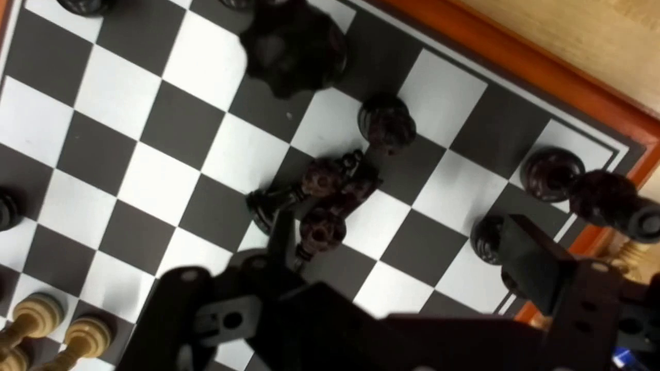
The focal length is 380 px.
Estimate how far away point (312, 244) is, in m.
0.20
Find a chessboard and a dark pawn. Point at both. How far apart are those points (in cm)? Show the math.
Chessboard: at (147, 134), depth ~ 21.8 cm
Dark pawn: at (385, 122), depth ~ 15.8 cm
Difference in the image plane ~ 12.8 cm
Depth difference = 21.8 - 15.8 = 6.0 cm
Straight-line distance = sqrt(difference in the image plane**2 + depth difference**2) = sqrt(12.8**2 + 6.0**2) = 14.1 cm
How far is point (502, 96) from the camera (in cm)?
20.3
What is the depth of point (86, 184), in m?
0.23
